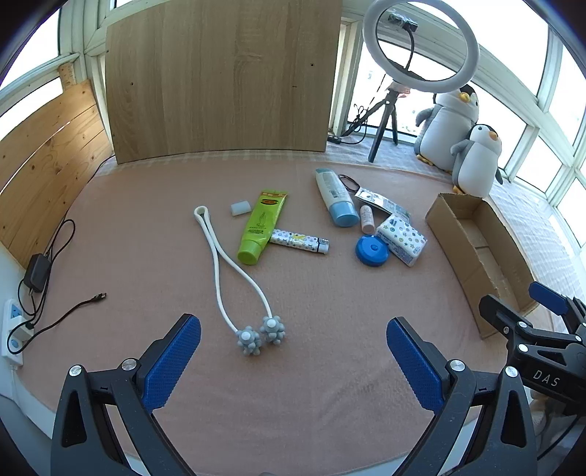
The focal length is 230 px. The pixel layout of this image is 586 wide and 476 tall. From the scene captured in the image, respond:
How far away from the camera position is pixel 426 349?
7.5 centimetres

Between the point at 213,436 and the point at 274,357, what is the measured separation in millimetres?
115

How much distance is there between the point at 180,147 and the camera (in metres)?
0.447

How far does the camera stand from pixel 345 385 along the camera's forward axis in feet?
0.685

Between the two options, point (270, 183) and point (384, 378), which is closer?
point (384, 378)

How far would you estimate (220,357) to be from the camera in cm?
21.7

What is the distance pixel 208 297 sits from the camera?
25.9 cm

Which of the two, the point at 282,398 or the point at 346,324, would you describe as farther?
the point at 346,324

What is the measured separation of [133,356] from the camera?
0.198m

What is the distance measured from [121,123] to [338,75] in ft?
1.820

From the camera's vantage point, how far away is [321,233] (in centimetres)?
33.6

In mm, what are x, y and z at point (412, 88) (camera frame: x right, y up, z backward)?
(266, 364, -359)

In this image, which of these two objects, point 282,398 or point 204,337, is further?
point 204,337

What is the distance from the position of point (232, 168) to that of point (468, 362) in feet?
1.756

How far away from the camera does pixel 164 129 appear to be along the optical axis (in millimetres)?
409

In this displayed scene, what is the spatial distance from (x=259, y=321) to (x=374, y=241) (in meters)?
0.197

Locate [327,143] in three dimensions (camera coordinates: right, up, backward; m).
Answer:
(0.084, 0.269, -0.523)

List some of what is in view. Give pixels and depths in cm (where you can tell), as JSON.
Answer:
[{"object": "patterned lighter", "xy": [297, 241], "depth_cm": 31.1}, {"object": "white roller massager", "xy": [248, 279], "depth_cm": 26.7}, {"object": "power strip", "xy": [14, 356]}, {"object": "open cardboard box", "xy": [476, 252]}, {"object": "blue round tape measure", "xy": [371, 250], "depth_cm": 30.7}, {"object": "pink mat", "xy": [330, 311], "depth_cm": 26.2}]
